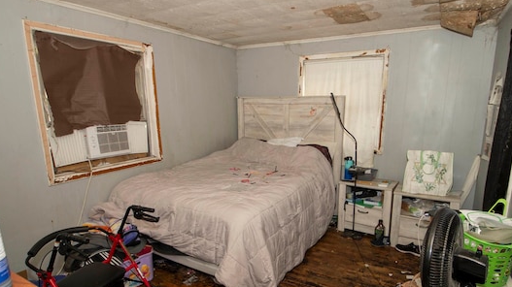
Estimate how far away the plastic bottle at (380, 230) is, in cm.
317.8
